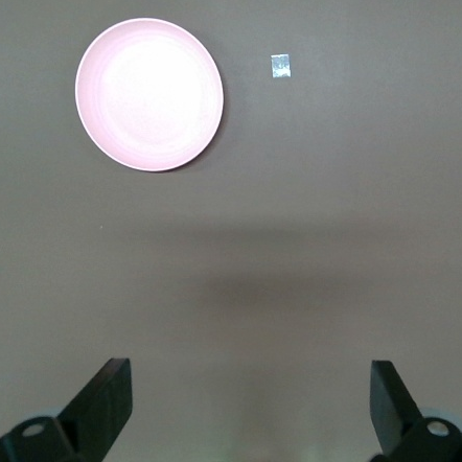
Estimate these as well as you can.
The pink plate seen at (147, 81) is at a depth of 552 mm.
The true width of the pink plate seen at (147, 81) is 198 mm.
